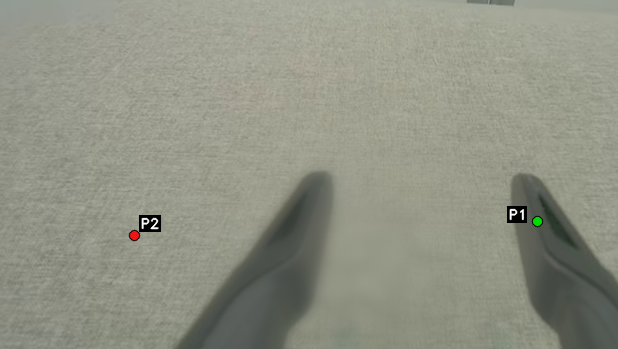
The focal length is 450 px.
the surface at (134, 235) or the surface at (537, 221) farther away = surface at (134, 235)
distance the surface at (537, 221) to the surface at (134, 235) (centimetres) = 14
